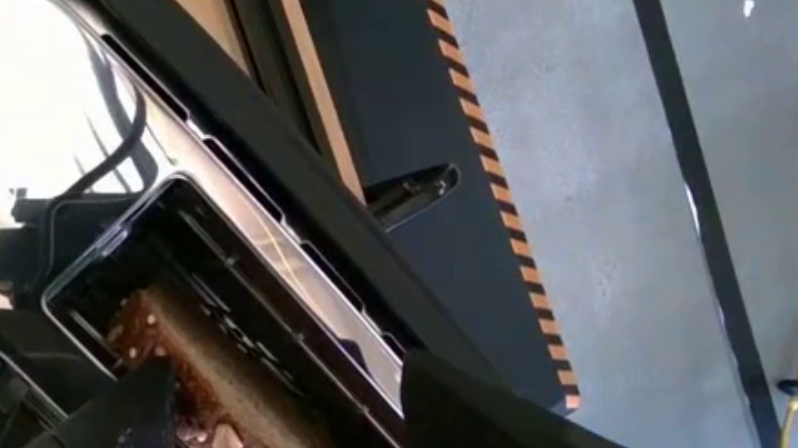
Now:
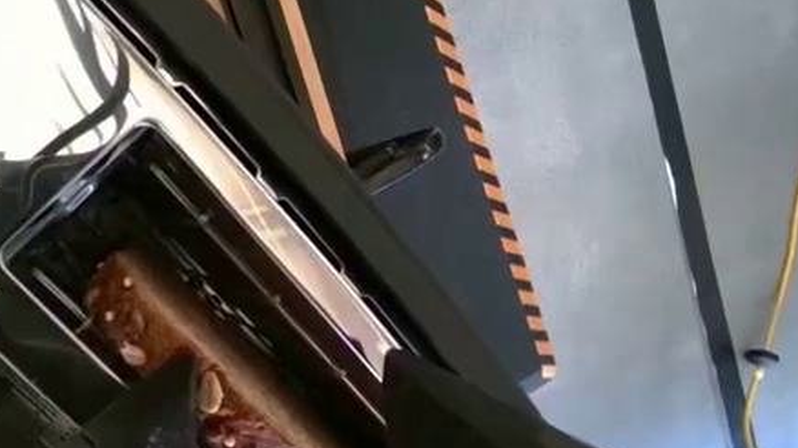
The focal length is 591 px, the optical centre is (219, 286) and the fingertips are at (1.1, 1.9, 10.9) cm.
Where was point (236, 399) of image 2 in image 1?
[256, 445]
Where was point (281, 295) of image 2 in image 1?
[303, 332]
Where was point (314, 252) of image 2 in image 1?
[330, 286]
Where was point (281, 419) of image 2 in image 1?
out of view
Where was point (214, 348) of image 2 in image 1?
[234, 386]
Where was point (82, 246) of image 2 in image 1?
[114, 287]
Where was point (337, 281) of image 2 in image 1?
[352, 313]
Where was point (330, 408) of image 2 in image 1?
[351, 440]
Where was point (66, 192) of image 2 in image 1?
[103, 239]
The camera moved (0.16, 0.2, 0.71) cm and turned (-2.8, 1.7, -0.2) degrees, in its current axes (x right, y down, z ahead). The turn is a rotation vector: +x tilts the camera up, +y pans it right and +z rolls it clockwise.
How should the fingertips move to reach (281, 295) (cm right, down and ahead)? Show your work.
Same point in image 1: (303, 332)
Lens distortion: small
Without the rotation = (303, 332) rotated by (2.8, -1.7, 0.2) degrees = (285, 303)
Shift in y = 303 - 295 = 8 px, too small to triangulate
Estimated depth ≈ 10.7 cm
Right of the camera = (x - centre x) × depth / focal length = (281 - 219) × 10.7 / 591 = 1.1 cm
Down from the camera = (y - centre y) × depth / focal length = (295 - 286) × 10.7 / 591 = 0.2 cm
Offset = (right, down, depth) - fingertips = (1.1, 0.2, 10.7) - (1.1, 1.9, 10.9) = (0.0, -1.7, -0.2) cm
Would closing now pinch that exact spot? maybe
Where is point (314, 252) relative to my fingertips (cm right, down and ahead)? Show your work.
Same point in image 1: (330, 286)
Lens distortion: small
Without the rotation = (330, 286) rotated by (2.8, -1.7, 0.2) degrees = (312, 258)
Shift in y = 258 - 252 = 6 px, too small to triangulate
Estimated depth ≈ 10.5 cm
Right of the camera = (x - centre x) × depth / focal length = (314 - 219) × 10.5 / 591 = 1.7 cm
Down from the camera = (y - centre y) × depth / focal length = (252 - 286) × 10.5 / 591 = -0.6 cm
Offset = (right, down, depth) - fingertips = (1.7, -0.6, 10.5) - (1.1, 1.9, 10.9) = (0.6, -2.5, -0.4) cm
Would closing now pinch that exact spot? no
